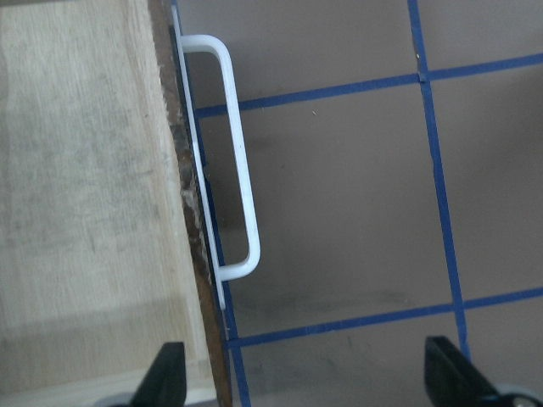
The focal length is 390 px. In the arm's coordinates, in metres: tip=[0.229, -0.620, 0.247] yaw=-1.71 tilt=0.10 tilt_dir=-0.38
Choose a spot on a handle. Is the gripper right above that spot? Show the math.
Handle: at (187, 42)
Spot straight below the gripper: (281, 258)
Error right in the image ≈ -0.062 m
Error up in the image ≈ 0.165 m
Image right, in the arm's axes = (cos(yaw), sin(yaw)) = (cos(-1.71), sin(-1.71)) = (-0.139, -0.990)
Image up, in the arm's axes = (-sin(yaw), cos(yaw)) = (0.990, -0.139)
Move = error right · image right + error up · image up = -0.062 · (-0.139, -0.990) + 0.165 · (0.990, -0.139) = (0.172, 0.038) m
Goal = tip + move = (0.229, -0.620) + (0.172, 0.038) = (0.401, -0.582) m
Distance to move = √(0.172² + 0.038²) = 0.176 m
Lined up (within 0.02 m)? 0.176 ≥ 0.02, so no
